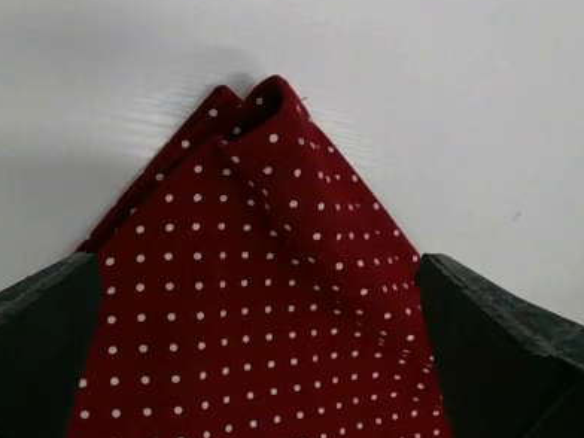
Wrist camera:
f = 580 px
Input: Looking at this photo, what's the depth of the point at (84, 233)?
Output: 22.8 cm.
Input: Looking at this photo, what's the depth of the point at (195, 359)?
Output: 25.0 cm.
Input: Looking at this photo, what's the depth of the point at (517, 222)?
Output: 33.9 cm.
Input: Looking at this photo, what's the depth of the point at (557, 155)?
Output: 34.4 cm.
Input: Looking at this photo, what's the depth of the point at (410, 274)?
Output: 28.9 cm.
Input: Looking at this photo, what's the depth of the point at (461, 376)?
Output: 12.0 cm.
